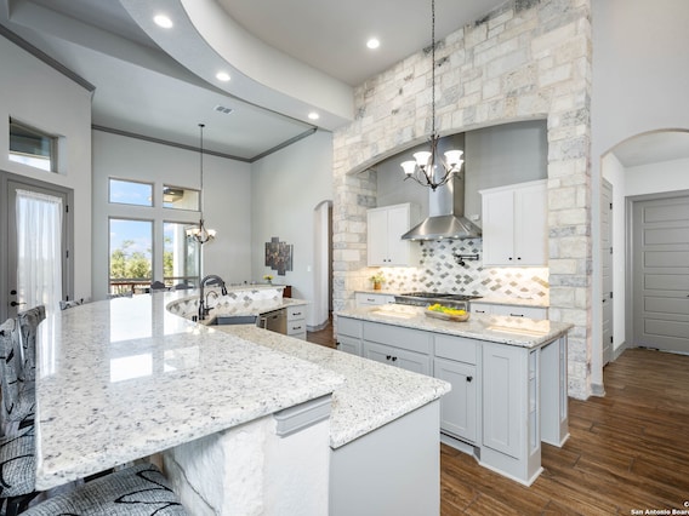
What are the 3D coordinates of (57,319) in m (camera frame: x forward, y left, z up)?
(1.94, 1.58, -0.34)

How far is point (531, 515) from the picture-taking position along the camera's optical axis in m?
1.88

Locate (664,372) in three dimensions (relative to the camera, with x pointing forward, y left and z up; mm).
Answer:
(4188, -3856, -1381)

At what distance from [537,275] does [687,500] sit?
110 inches

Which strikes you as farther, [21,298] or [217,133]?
[217,133]

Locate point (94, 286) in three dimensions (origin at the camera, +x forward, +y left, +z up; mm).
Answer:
(6821, 4861, -551)

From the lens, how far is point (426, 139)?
16.2 feet

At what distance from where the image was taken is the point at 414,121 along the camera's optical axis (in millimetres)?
4949

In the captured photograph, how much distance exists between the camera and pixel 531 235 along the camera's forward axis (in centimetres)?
418

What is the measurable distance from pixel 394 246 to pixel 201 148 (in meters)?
5.22

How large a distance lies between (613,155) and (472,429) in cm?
455

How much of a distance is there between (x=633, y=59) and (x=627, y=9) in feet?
1.74

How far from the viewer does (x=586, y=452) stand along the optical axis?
8.07 ft

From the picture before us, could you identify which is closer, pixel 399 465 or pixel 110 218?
pixel 399 465

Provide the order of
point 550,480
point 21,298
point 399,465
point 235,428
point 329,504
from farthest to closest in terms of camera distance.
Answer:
point 21,298 → point 550,480 → point 399,465 → point 329,504 → point 235,428

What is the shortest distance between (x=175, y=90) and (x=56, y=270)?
3068 mm

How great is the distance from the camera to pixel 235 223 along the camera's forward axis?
8738 millimetres

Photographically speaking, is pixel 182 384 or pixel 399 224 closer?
pixel 182 384

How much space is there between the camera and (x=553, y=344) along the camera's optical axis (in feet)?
8.14

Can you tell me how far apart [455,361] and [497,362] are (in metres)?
0.30

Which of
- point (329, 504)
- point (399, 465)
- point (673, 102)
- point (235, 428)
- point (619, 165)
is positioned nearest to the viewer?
point (235, 428)

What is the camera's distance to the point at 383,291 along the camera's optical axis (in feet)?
19.7

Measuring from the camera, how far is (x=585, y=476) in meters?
2.19
